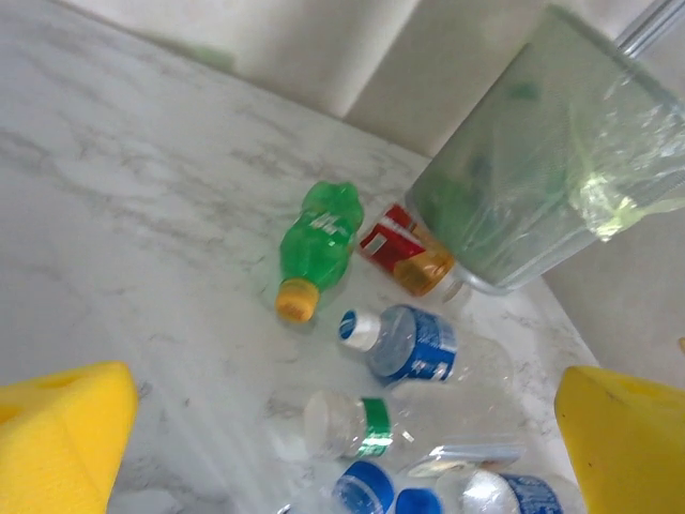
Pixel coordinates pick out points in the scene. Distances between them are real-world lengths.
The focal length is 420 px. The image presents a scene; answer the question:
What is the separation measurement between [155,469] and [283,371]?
0.107 m

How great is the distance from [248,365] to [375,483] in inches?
4.49

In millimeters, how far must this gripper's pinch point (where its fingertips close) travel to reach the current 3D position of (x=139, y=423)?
191

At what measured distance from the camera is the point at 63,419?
7.2 centimetres

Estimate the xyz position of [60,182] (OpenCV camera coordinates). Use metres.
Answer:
(-0.205, -0.053, 0.303)

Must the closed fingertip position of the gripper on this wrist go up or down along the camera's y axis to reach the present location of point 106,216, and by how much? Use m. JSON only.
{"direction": "up", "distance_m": 0.058}

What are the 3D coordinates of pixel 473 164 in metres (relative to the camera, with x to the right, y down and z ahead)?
(0.158, -0.108, 0.498)

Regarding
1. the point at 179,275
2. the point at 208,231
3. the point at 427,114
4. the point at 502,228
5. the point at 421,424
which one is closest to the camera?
the point at 421,424

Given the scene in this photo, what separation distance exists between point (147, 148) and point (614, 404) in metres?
0.394

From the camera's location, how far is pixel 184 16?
0.488m

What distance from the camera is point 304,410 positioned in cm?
29.7

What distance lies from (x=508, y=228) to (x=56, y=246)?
0.443 meters

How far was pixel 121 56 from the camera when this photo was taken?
0.441m

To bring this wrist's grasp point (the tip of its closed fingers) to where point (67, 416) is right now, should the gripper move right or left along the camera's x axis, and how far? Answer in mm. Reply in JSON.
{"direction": "left", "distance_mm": 49}

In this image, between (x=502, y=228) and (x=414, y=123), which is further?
(x=414, y=123)

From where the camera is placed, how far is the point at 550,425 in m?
0.454

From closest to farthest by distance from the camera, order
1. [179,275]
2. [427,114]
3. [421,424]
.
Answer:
[421,424] → [179,275] → [427,114]

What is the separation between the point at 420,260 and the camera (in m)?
0.429

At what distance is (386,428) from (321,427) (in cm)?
4.4

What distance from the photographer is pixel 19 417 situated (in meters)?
0.069

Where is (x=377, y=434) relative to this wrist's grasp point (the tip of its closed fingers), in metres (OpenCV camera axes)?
(0.022, 0.086, 0.175)

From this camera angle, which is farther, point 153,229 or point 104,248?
point 153,229

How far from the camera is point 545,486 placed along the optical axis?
0.980 ft

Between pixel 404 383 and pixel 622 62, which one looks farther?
pixel 622 62

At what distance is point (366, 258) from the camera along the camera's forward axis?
18.00 inches

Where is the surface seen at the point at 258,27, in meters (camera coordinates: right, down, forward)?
(-0.104, -0.286, 0.522)

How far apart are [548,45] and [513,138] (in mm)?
98
